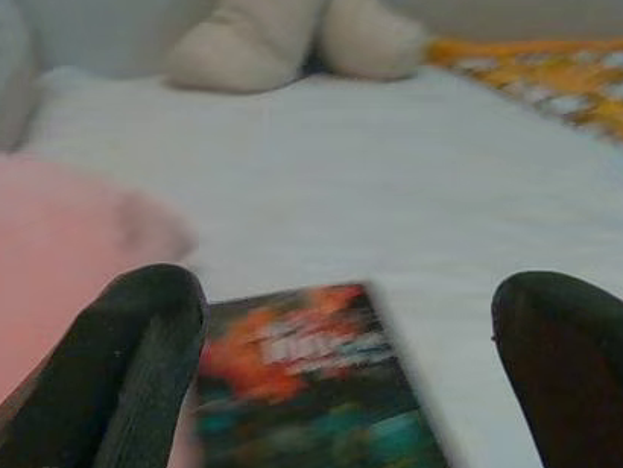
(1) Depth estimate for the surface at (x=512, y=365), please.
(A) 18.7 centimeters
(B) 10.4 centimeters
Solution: B
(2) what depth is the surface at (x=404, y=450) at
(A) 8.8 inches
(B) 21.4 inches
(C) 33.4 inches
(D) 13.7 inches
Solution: D
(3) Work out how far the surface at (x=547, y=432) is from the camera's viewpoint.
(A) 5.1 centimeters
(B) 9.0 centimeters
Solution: B
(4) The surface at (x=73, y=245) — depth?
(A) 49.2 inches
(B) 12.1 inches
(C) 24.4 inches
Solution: B
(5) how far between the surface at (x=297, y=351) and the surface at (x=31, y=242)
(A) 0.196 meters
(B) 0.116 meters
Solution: A
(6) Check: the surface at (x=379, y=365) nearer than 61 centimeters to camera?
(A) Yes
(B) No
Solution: A
